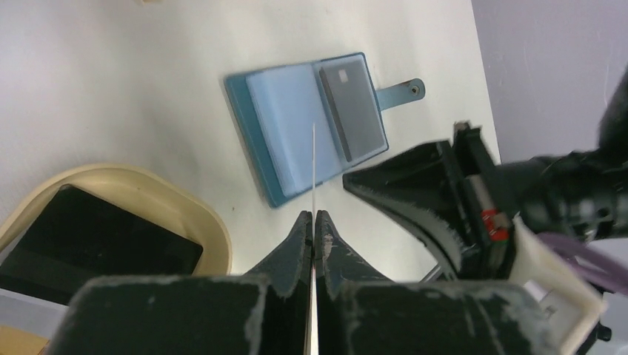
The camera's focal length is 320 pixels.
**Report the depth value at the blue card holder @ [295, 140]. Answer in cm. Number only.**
25.7

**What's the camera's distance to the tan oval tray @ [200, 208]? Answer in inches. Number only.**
7.0

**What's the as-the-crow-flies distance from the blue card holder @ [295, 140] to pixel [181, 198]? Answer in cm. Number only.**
10.6

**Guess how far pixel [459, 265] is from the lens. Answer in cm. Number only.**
18.6

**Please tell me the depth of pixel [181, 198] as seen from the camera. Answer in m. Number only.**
0.180

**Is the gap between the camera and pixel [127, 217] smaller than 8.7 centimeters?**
Nope.

